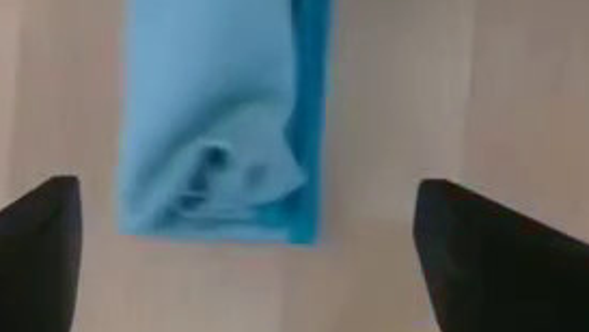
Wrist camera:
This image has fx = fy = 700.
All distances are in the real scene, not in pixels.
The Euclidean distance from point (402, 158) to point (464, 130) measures 0.8 in.
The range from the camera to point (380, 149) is 8.6 in.
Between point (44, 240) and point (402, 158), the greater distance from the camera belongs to point (402, 158).
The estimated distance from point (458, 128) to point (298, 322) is 2.9 in.
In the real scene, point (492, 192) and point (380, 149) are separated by 1.3 in, point to point.
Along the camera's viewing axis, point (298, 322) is 8.7 in out.
